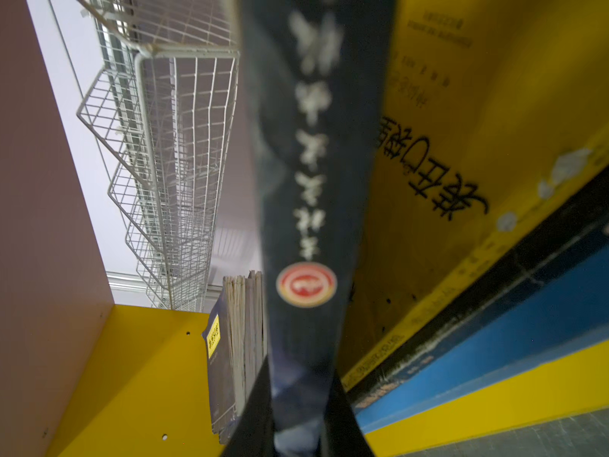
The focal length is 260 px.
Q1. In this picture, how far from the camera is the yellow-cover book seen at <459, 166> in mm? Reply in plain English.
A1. The depth of the yellow-cover book seen at <459, 166> is 93 millimetres.

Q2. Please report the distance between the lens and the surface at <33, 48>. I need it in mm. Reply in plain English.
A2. From where the picture was taken, the surface at <33, 48> is about 180 millimetres away.

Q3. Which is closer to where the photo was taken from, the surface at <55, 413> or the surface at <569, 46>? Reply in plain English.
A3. In this photo, of the surface at <55, 413> and the surface at <569, 46>, the one closer to the camera is the surface at <569, 46>.

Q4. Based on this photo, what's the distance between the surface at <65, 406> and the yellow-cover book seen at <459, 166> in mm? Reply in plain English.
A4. A string stretched from the surface at <65, 406> to the yellow-cover book seen at <459, 166> would measure 474 millimetres.

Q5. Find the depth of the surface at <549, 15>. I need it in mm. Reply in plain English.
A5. In camera coordinates, the surface at <549, 15> has a depth of 71 millimetres.

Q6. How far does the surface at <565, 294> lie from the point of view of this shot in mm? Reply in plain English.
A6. From the look of it, the surface at <565, 294> is 81 millimetres from the camera.

